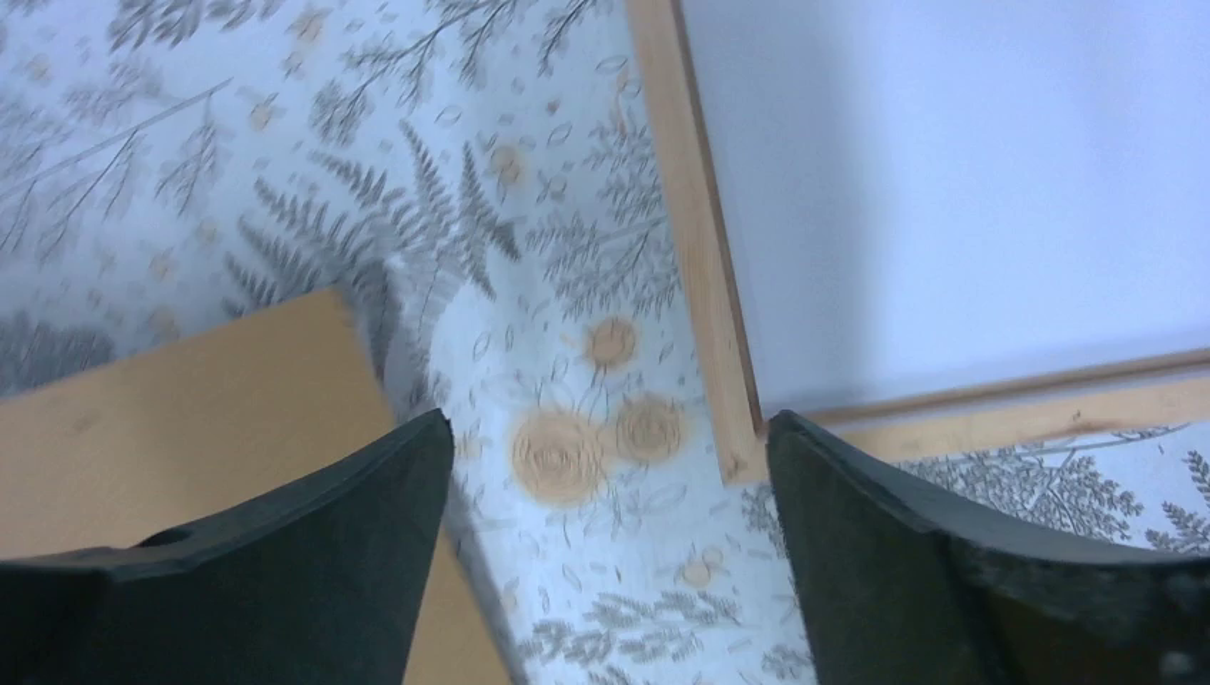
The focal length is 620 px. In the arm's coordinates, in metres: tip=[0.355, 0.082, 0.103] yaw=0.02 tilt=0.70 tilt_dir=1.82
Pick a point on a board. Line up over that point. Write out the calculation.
Board: at (868, 127)
Going straight down, the gripper lands at: (657, 346)
Gap right in the image ≈ 0.075 m
Gap up in the image ≈ 0.081 m
Image right, in the arm's axes = (cos(yaw), sin(yaw)) = (cos(0.02), sin(0.02)) = (1.000, 0.020)
Image up, in the arm's axes = (-sin(yaw), cos(yaw)) = (-0.020, 1.000)
Move = gap right × image right + gap up × image up = 0.075 × (1.000, 0.020) + 0.081 × (-0.020, 1.000) = (0.073, 0.083) m
Goal = tip + move = (0.355, 0.082) + (0.073, 0.083) = (0.428, 0.165) m
Length of the move = √(0.073² + 0.083²) = 0.111 m
Lined up before the move (within 0.02 m)? 0.111 ≥ 0.02, so no
